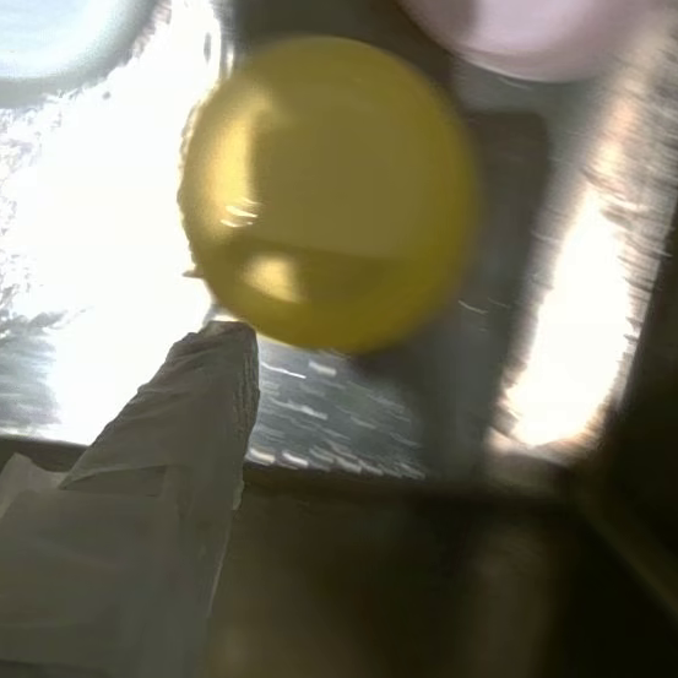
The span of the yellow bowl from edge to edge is 12 centimeters.
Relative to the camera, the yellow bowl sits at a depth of 34 centimeters.
